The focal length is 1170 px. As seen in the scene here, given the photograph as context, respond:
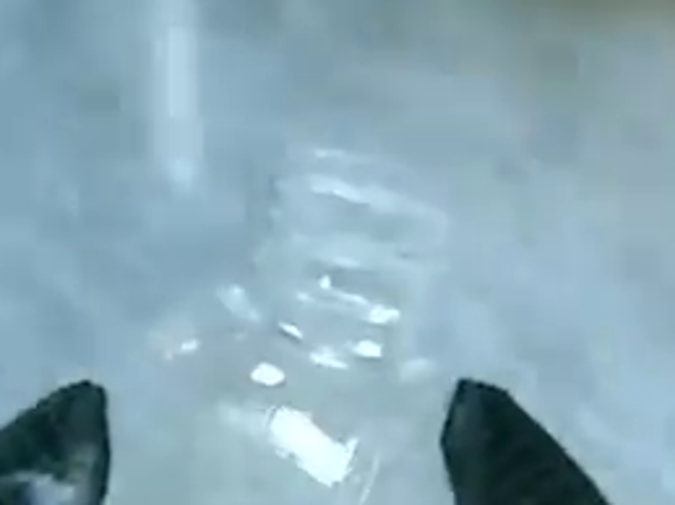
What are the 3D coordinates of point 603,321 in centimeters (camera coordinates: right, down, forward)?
(4.2, 1.1, 18.8)

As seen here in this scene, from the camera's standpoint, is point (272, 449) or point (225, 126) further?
point (272, 449)

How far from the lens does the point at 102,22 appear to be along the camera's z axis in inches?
6.59

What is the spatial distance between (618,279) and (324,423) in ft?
0.172

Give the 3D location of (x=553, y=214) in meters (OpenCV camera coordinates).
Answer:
(0.033, -0.006, 0.181)

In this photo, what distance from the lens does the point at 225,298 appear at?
0.184 metres

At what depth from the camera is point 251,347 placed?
0.187 meters

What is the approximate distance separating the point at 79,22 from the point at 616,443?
109 millimetres

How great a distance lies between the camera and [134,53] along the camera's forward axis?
169 mm

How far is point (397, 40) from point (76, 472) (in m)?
0.087

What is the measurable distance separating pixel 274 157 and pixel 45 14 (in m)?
0.039

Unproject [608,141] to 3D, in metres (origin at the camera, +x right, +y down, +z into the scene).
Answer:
(0.041, -0.017, 0.177)

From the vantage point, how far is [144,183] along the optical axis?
176mm

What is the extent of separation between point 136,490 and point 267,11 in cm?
8.3

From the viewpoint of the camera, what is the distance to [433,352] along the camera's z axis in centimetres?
18.9

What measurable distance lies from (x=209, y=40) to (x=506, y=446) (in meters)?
0.082

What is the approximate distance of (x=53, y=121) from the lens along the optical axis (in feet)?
0.565

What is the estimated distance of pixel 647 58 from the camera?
0.566ft

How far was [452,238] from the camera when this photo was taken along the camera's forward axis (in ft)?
0.595
